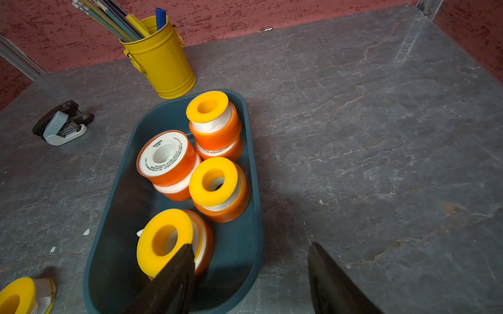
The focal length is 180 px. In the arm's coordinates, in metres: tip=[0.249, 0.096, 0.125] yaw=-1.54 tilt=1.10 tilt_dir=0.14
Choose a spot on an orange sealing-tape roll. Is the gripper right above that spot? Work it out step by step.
Orange sealing-tape roll: pixel (166, 156)
Where the gripper would land: (262, 264)
Gap right in the picture ≈ -0.132 m
Gap up in the picture ≈ 0.126 m
Picture right, in the arm's axes = (cos(yaw), sin(yaw)) = (cos(-1.54), sin(-1.54)) = (0.031, -1.000)
Picture up, in the arm's axes = (-sin(yaw), cos(yaw)) = (1.000, 0.031)
Move = gap right · picture right + gap up · picture up = -0.132 · (0.031, -1.000) + 0.126 · (1.000, 0.031) = (0.122, 0.136) m
New position = tip + move = (0.249, 0.096) + (0.122, 0.136) = (0.371, 0.232) m
Length of the move = √(0.122² + 0.136²) = 0.183 m
Lined up (within 0.02 m)? 0.183 ≥ 0.02, so no
